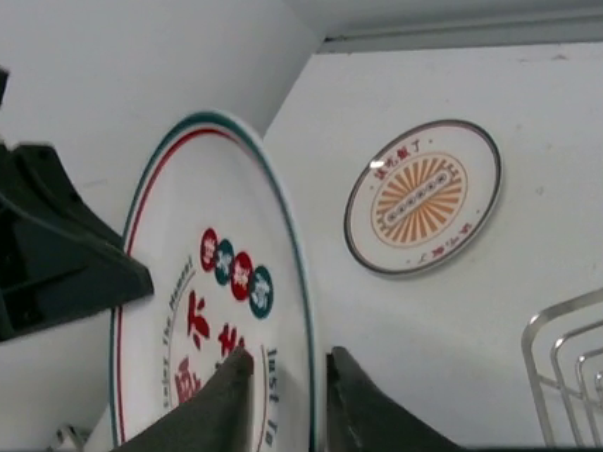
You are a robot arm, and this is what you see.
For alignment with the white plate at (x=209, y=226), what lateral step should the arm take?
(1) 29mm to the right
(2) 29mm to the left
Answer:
2
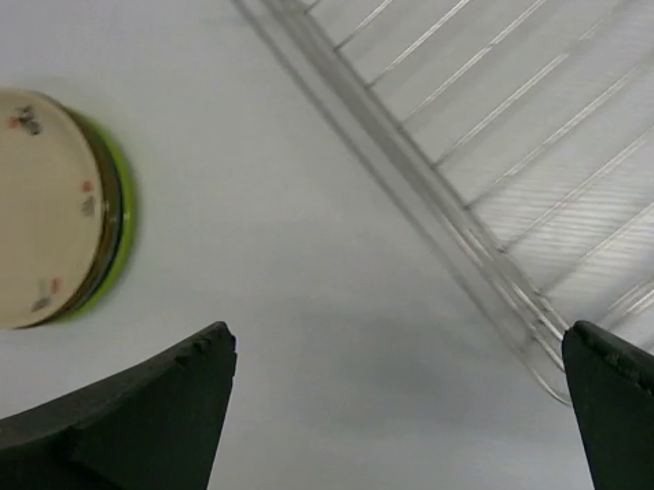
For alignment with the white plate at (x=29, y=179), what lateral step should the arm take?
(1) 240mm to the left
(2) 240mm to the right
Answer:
1
